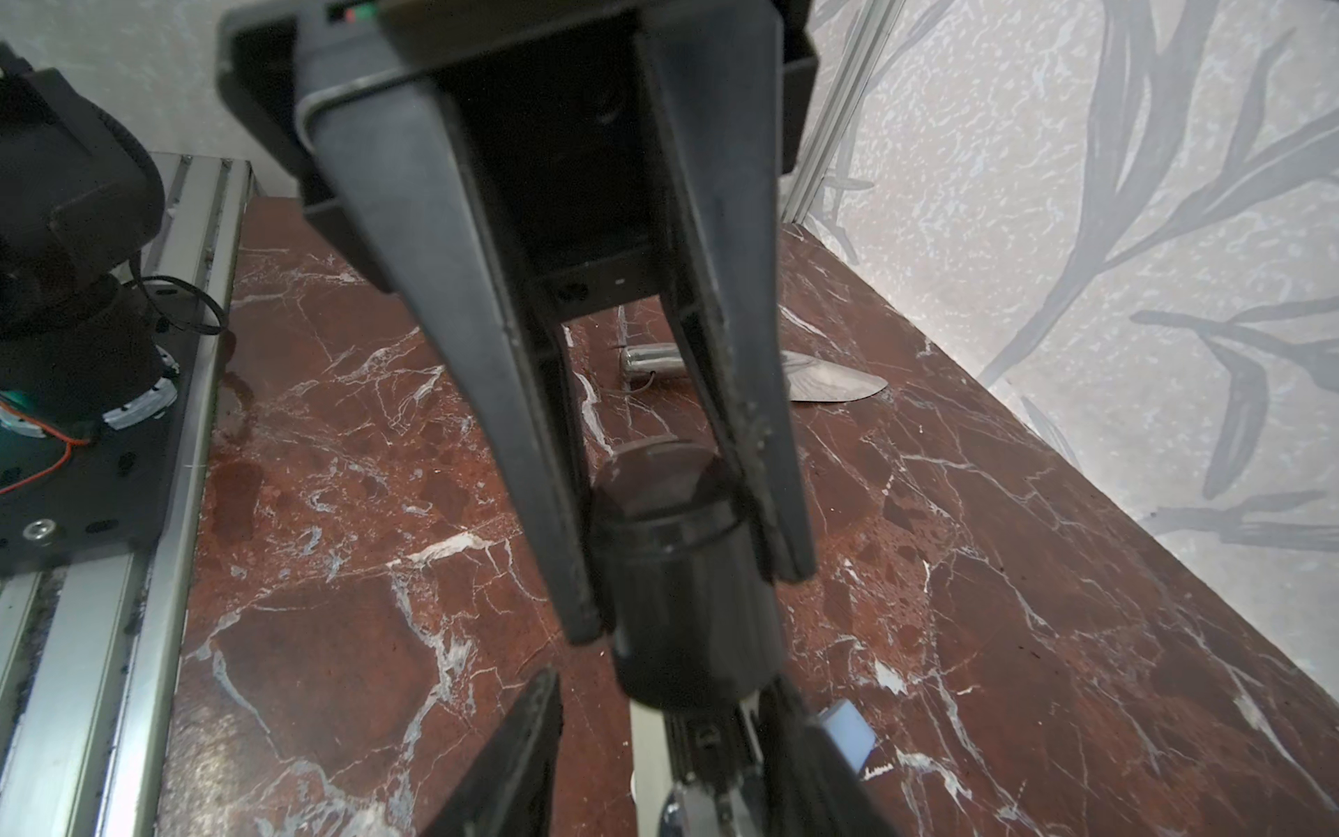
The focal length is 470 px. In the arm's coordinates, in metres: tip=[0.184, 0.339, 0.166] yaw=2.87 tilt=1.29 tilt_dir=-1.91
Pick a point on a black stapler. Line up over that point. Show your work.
Black stapler: at (681, 572)
Spot straight below the gripper: (646, 691)
Gap right in the image: about -0.007 m, ignoring height (the point only appears right of the landing spot because of the viewpoint)
Gap up in the image: about -0.002 m
Image right, in the arm's axes = (cos(yaw), sin(yaw)) = (cos(2.87), sin(2.87)) = (-0.963, 0.268)
Image up, in the arm's axes = (-sin(yaw), cos(yaw)) = (-0.268, -0.963)
Move = gap right * image right + gap up * image up = -0.007 * (-0.963, 0.268) + (-0.002) * (-0.268, -0.963) = (0.007, 0.000) m
New position = tip + move = (0.184, 0.339) + (0.007, 0.000) = (0.191, 0.339) m
Length of the move = sqrt(0.007^2 + 0.000^2) = 0.007 m
Lined up before the move (within 0.02 m)? 0.007 < 0.02, so yes
